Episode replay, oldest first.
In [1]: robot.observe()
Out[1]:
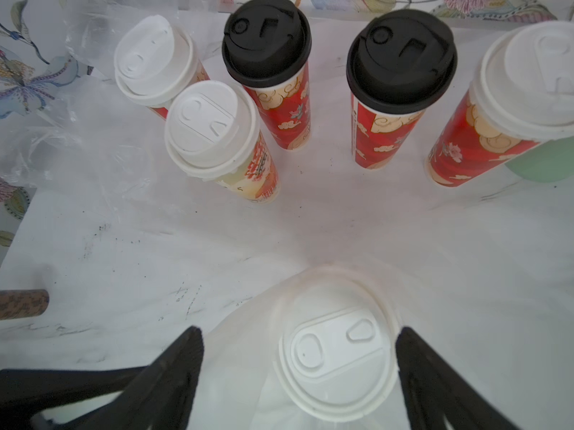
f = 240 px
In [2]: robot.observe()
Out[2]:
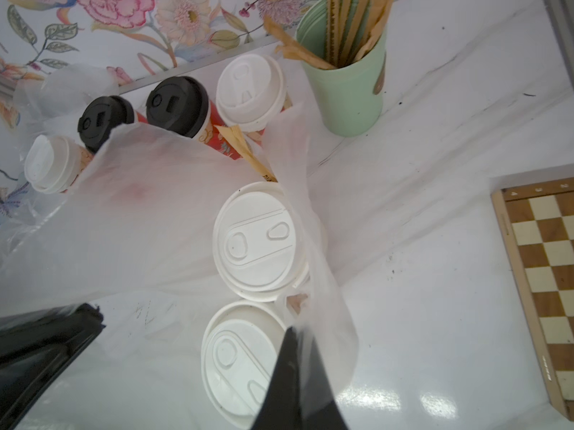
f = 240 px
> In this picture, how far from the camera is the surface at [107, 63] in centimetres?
Close to 60 cm.
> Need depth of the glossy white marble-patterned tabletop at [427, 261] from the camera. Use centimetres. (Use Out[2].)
It's roughly 34 cm from the lens.
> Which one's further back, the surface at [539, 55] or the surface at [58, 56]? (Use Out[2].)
Farther: the surface at [58, 56]
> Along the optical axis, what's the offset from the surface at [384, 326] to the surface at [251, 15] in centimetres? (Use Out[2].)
Around 14 cm deeper.
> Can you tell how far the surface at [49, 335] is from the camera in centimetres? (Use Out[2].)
It's 11 cm away.
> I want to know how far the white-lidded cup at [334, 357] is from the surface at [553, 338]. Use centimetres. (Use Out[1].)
About 31 cm.
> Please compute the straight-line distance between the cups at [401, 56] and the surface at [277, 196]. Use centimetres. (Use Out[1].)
Around 23 cm.
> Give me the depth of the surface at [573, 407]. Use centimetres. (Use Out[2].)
The camera is 25 cm from the surface at [573, 407].
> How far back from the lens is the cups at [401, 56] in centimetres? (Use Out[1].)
That's 19 cm.
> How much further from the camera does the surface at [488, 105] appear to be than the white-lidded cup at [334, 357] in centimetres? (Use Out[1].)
Just about 3 cm.
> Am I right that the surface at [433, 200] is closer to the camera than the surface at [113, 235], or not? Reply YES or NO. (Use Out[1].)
YES
